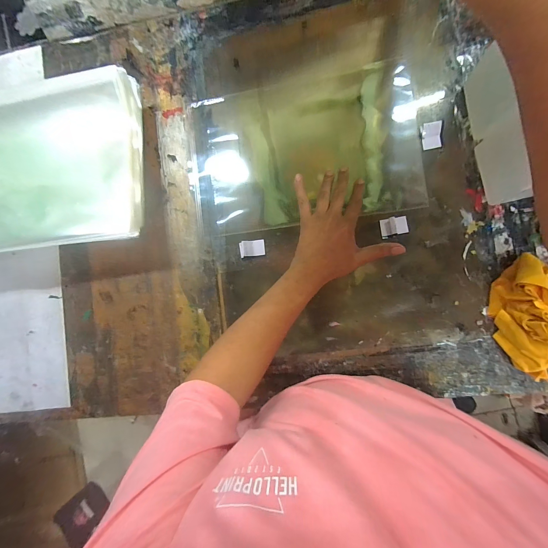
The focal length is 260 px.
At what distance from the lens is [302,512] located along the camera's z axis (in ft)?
0.61

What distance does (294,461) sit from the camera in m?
0.22

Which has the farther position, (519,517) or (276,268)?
(276,268)

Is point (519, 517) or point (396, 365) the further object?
point (396, 365)

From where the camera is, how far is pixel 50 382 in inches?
19.16

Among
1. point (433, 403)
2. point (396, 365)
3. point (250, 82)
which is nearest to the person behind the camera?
point (433, 403)

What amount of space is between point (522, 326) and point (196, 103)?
61.4cm

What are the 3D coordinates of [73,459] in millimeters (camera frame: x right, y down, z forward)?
(-1094, 1013, 1427)

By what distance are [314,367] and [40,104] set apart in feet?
1.97

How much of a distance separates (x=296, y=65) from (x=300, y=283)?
0.39 metres

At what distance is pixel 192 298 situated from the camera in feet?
1.50

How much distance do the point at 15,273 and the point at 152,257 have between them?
0.28 meters

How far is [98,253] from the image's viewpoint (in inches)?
19.08

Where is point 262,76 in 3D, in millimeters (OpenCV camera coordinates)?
(-20, -347, 460)

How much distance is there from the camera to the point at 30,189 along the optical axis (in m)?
0.45

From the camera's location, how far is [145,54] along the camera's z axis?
0.49 m

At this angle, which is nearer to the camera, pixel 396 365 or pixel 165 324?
pixel 396 365

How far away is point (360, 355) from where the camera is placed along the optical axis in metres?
0.42

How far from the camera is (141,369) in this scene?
0.47 metres

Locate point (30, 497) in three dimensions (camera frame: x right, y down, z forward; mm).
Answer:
(-1197, 1100, 1283)

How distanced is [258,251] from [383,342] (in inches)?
9.76

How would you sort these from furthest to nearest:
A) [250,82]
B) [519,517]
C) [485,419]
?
[485,419] → [250,82] → [519,517]

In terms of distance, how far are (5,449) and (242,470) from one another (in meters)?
1.91
